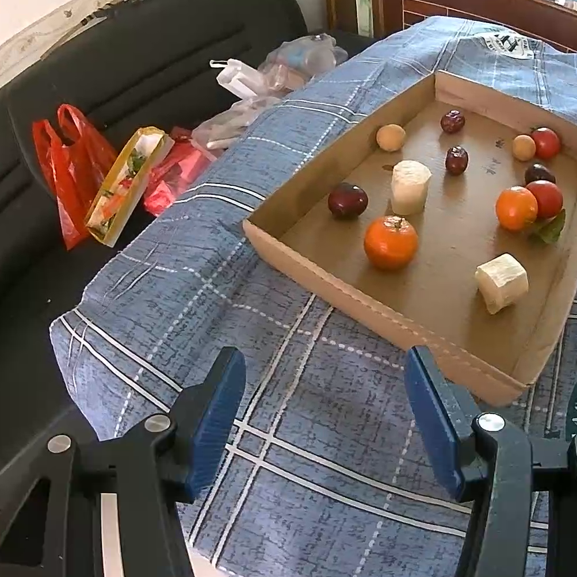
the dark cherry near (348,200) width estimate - 0.030 meters
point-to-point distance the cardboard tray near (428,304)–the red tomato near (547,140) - 0.220 meters
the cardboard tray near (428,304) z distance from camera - 0.223 meters
